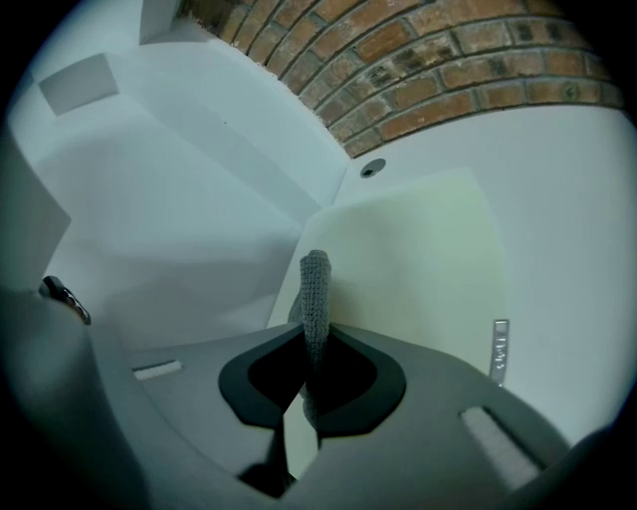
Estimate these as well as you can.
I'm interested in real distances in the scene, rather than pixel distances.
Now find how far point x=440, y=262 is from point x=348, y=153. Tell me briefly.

Somewhere around 428 millimetres.

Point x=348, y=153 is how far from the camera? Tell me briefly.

Around 397 millimetres.

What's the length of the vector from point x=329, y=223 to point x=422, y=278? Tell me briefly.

That's roughly 141 millimetres.

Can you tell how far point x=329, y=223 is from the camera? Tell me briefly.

Around 209 millimetres.

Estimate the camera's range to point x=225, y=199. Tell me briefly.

Looks like 350 millimetres.

